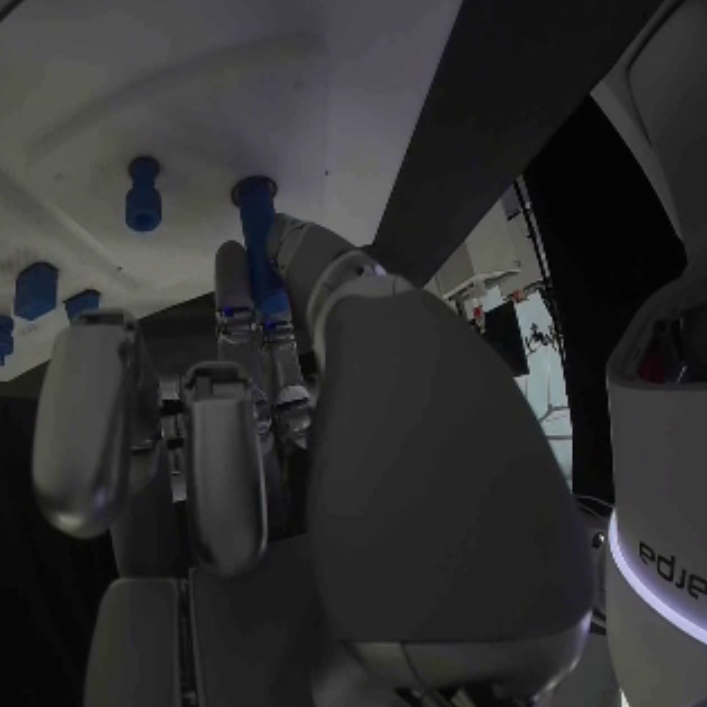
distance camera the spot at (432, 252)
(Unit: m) 0.325
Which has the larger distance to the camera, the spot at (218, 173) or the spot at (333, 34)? spot at (218, 173)
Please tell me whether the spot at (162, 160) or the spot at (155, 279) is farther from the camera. spot at (155, 279)
